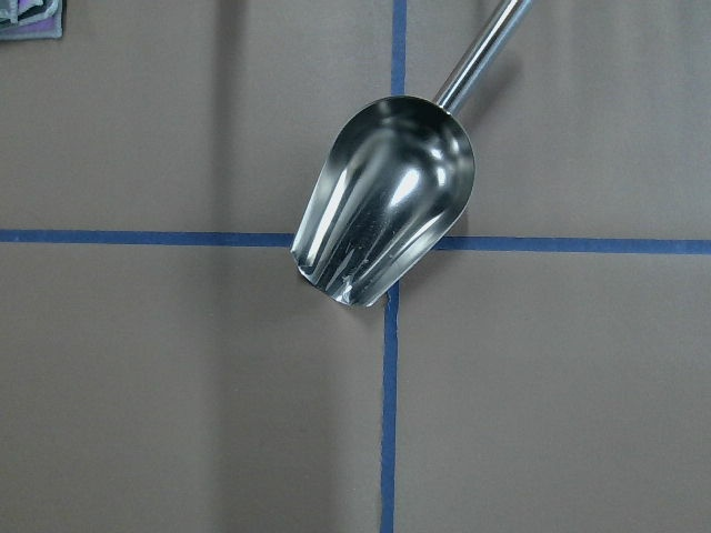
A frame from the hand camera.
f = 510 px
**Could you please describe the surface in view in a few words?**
A grey-brown surface with crossing blue lines

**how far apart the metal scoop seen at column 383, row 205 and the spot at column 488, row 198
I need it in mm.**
79 millimeters

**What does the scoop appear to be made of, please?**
It appears to be made of shiny, silver-coloured metal.

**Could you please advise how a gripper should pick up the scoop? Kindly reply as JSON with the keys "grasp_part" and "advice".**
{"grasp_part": "handle", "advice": "Close firmly around the handle so it does not slip or twist, and keep the bowl level if it is carrying anything."}

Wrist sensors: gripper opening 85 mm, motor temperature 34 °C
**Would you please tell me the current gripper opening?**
The gripper opening is 85 mm.

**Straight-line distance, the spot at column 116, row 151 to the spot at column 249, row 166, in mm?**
103 millimeters

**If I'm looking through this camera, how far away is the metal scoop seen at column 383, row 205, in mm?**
349 millimeters

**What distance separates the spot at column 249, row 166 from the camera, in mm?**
381 millimeters

